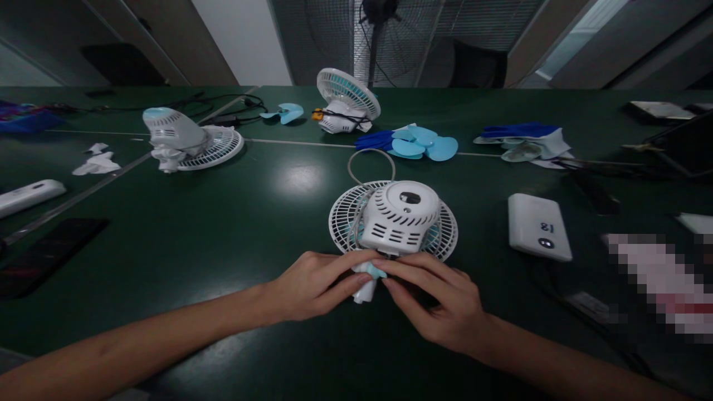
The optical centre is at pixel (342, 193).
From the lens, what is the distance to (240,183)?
1.747 ft

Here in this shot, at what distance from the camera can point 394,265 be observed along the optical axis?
183 millimetres

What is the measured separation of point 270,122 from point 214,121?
0.682 ft

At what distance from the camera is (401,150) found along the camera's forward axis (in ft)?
1.46

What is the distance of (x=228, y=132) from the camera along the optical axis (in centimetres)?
50.5

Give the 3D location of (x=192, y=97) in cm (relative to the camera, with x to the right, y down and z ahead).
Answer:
(-68.5, -58.4, 78.9)

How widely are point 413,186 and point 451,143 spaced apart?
0.37 m

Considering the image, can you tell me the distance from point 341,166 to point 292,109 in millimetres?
394

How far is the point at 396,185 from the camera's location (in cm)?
20.4

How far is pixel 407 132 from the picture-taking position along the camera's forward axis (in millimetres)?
465

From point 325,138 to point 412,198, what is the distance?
0.45 meters

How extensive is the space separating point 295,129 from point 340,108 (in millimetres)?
194

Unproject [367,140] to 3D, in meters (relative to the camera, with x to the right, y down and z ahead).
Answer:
(0.072, -0.208, 0.509)

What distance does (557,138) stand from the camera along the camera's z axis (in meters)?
0.42

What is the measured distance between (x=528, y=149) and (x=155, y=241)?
3.618 feet

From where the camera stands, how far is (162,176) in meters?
0.46

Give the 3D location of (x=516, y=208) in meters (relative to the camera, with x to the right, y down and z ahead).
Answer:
(0.324, 0.038, 0.321)

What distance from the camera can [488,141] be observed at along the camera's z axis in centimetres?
50.7
